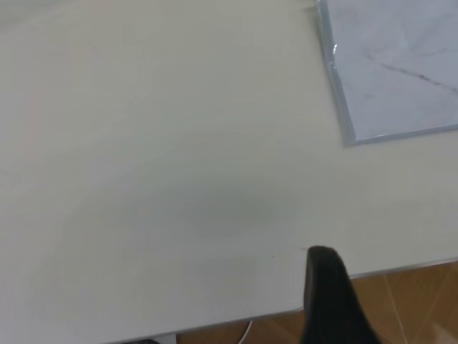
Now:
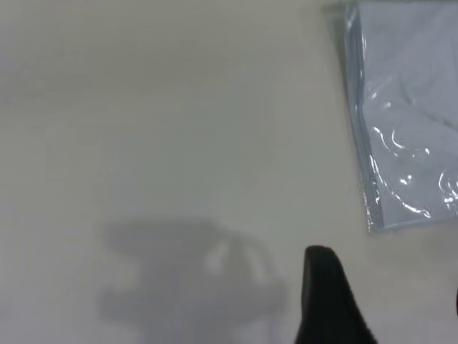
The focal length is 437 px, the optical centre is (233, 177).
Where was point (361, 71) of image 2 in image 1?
[331, 38]
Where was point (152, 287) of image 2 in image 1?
[174, 178]
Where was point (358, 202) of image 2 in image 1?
[333, 123]
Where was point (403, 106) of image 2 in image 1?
[366, 61]
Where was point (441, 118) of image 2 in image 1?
[396, 67]
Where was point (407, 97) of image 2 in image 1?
[369, 55]
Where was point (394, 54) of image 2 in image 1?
[357, 30]
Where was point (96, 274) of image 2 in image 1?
[135, 169]
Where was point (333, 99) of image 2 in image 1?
[311, 59]
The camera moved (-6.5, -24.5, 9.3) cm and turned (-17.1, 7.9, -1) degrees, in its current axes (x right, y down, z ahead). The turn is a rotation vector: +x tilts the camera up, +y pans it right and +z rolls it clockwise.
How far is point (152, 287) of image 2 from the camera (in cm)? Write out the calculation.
In image 1: (174, 178)
Lens distortion: small
With the camera's turn undone = (174, 178) rotated by (17.1, -7.9, 1) degrees = (108, 40)
Disparity in y = 40 − 287 = -247 px
Pixels from centre = 40 − 177 = -137 px
Depth = (focal length × move down − pixels from centre × move ahead) ÷ disparity = (437 × (-24.5) − (-137) × 9.3) ÷ (-247) = (-10706.5 − (-1274.1)) ÷ (-247) = -9432.4 ÷ (-247) = 38.2 cm
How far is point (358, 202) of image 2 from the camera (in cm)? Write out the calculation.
In image 1: (333, 123)
Lens distortion: small
With the camera's turn undone = (333, 123) rotated by (17.1, -7.9, 1) degrees = (279, -15)
Disparity in y = -15 − 202 = -217 px
Pixels from centre = -15 − 177 = -192 px
Depth = (focal length × move down − pixels from centre × move ahead) ÷ disparity = (437 × (-24.5) − (-192) × 9.3) ÷ (-217) = (-10706.5 − (-1785.6)) ÷ (-217) = -8920.9 ÷ (-217) = 41.1 cm
